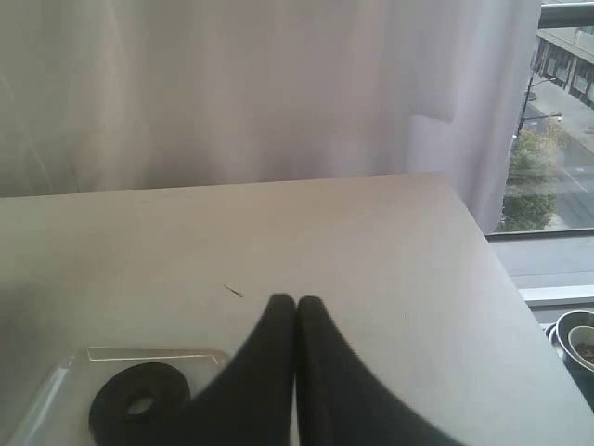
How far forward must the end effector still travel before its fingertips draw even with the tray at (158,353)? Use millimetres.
about 315mm

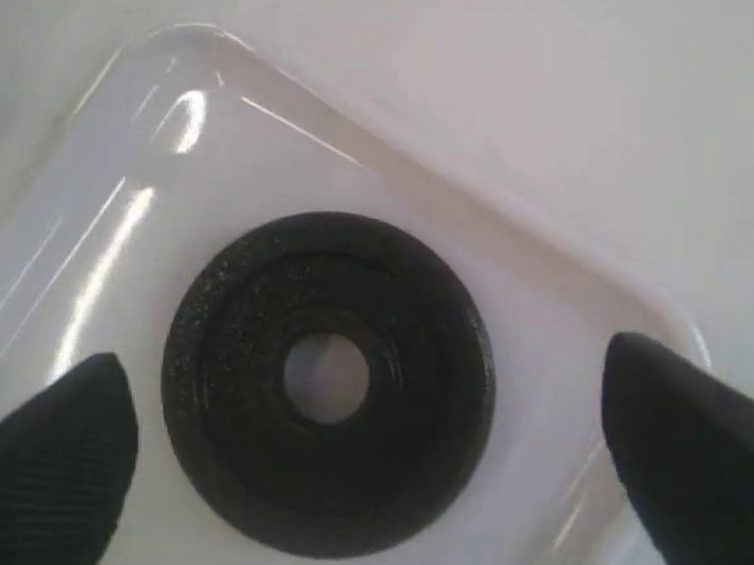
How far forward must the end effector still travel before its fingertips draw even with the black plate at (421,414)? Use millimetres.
about 47mm

